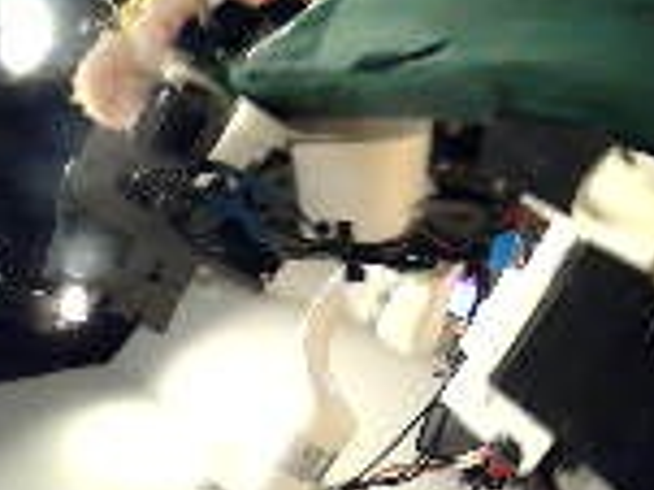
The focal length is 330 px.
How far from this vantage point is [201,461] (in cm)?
159.0

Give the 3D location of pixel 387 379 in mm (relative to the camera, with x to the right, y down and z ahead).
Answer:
(417, 945, 2175)

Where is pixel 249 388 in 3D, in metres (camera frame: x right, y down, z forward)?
(-0.579, 0.971, 2.167)

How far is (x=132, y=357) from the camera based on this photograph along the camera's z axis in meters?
2.389

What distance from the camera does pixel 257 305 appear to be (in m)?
2.924

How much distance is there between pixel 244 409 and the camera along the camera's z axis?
6.585ft

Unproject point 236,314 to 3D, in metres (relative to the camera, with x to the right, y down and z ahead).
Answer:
(-0.806, 0.573, 2.832)

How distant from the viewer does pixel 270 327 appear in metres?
2.692

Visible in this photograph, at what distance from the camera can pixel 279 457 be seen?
0.975 feet

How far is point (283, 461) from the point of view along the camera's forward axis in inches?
11.60

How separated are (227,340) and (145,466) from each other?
47.18 inches

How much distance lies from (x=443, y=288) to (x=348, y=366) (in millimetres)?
2100

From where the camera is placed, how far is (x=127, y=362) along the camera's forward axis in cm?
234.5

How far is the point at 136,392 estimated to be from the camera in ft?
6.765

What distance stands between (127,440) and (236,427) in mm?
698
